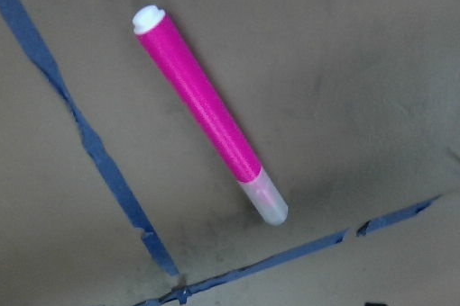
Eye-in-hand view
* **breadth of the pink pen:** 1.5 cm
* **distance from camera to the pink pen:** 17.2 cm
